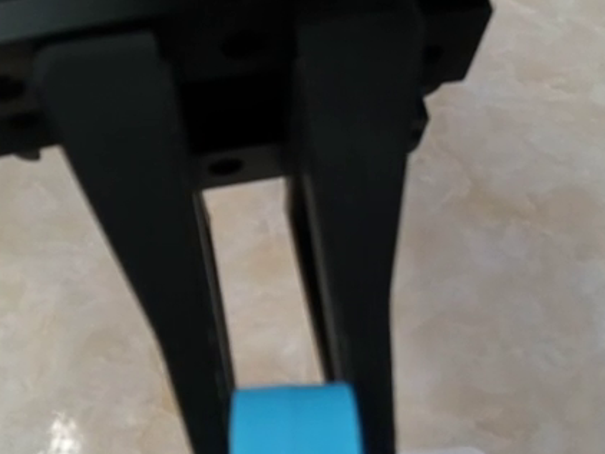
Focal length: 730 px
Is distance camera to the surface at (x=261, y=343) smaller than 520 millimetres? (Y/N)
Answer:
Y
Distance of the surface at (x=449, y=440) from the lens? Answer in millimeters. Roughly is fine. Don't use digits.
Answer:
Two hundred fifty-four millimetres
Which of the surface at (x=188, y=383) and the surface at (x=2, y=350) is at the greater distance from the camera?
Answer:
The surface at (x=2, y=350)
